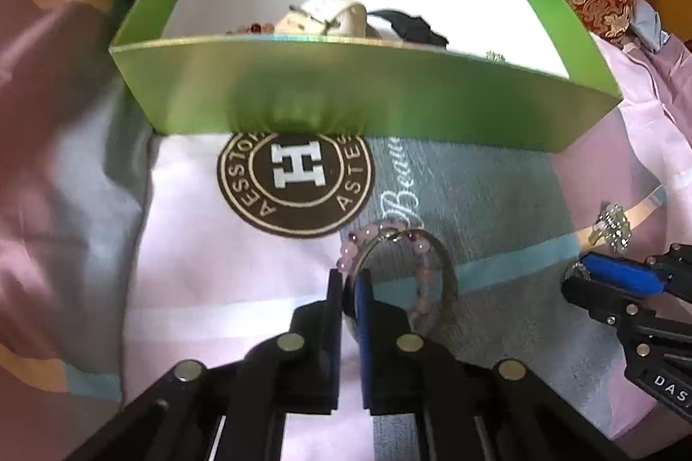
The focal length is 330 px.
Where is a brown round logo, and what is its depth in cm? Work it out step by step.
Pixel: (300, 186)
Edges: (219, 184), (371, 187)
Span in the image = sqrt((371 - 219)^2 + (187 - 184)^2) = 152 px
Actual span: about 8.0 cm
Depth = focal length * actual span / span in the image = 330 * 8.0 / 152 = 17.4 cm
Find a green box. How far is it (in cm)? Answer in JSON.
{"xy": [211, 82], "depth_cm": 13.4}
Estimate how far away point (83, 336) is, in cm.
10.5
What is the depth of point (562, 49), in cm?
19.3
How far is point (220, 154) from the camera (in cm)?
16.8
